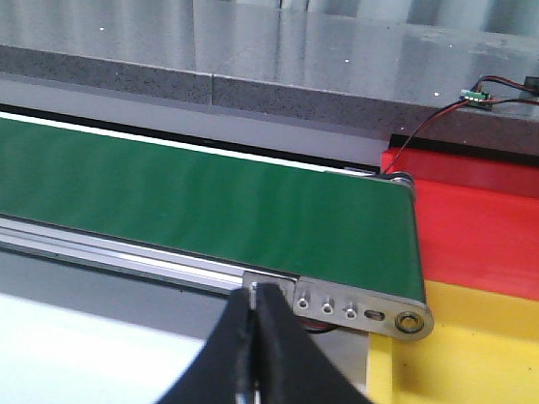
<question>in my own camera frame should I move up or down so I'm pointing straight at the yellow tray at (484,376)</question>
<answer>down</answer>
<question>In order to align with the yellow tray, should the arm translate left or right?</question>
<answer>right</answer>
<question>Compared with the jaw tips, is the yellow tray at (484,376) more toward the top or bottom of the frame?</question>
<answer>bottom</answer>
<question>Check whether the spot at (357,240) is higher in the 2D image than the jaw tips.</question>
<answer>yes</answer>
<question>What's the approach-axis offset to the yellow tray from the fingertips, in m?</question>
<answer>0.162</answer>
